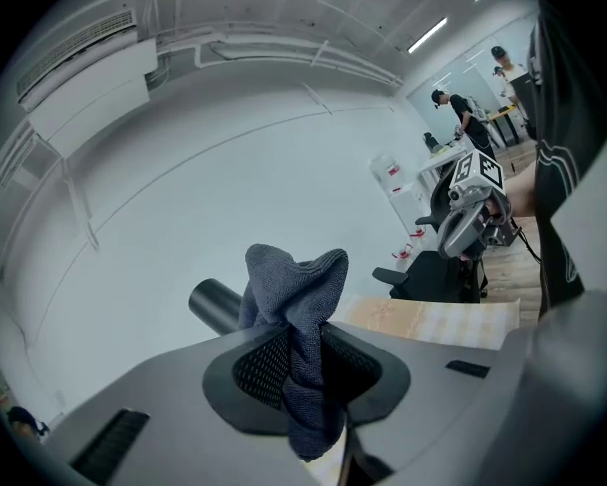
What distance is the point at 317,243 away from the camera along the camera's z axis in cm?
115.0

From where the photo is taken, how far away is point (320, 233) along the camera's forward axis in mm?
1176

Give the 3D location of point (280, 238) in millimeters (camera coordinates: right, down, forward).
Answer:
(-160, -31, 1041)

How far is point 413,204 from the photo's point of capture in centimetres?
147.4

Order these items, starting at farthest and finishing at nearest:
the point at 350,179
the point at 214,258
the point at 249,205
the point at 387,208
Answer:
the point at 387,208 → the point at 350,179 → the point at 249,205 → the point at 214,258

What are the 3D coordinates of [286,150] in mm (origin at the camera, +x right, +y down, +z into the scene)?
(-146, -805, 1196)

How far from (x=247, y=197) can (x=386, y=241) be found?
1.392 metres

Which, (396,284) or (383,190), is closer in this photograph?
(396,284)

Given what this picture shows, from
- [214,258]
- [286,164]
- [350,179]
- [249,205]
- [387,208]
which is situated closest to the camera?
[214,258]

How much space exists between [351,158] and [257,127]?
3.331 feet

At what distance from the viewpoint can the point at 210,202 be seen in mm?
893

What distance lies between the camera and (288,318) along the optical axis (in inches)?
3.84

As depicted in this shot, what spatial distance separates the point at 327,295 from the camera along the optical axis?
0.324 ft

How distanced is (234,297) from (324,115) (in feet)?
6.982

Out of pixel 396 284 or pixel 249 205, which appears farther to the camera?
pixel 249 205

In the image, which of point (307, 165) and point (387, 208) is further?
point (387, 208)

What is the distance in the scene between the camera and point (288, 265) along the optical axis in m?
0.100

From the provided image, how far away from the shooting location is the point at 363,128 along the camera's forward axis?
178.8cm

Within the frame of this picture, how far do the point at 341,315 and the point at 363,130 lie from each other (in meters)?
2.316

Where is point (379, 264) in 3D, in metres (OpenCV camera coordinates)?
(0.745, 0.209, 1.384)

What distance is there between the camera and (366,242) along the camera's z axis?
1.361 m

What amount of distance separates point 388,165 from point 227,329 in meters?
1.921

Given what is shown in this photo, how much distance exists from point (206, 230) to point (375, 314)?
3.425 ft
